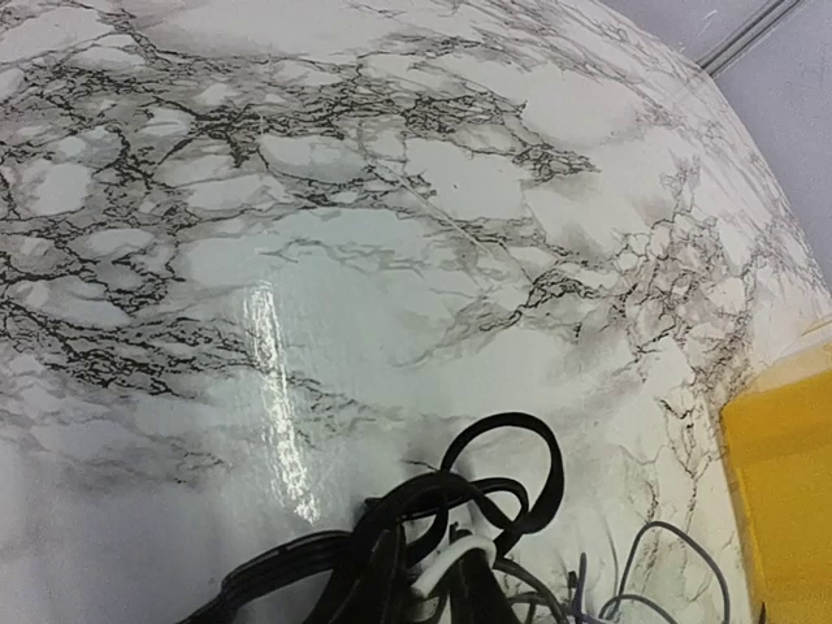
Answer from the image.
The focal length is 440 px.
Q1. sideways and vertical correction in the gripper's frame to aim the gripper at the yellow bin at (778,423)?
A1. Go 17.6 cm to the right and 2.9 cm down.

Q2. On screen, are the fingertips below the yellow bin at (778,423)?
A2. Yes.

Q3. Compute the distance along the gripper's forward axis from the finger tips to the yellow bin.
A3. Approximately 6.8 cm.

